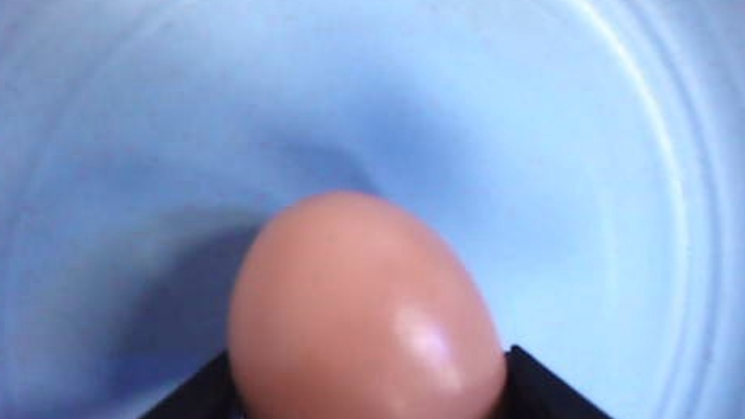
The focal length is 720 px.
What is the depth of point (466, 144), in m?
0.151
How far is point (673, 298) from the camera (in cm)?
17.2
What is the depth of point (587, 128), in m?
0.160
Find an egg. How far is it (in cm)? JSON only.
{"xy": [368, 360], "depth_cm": 10.0}
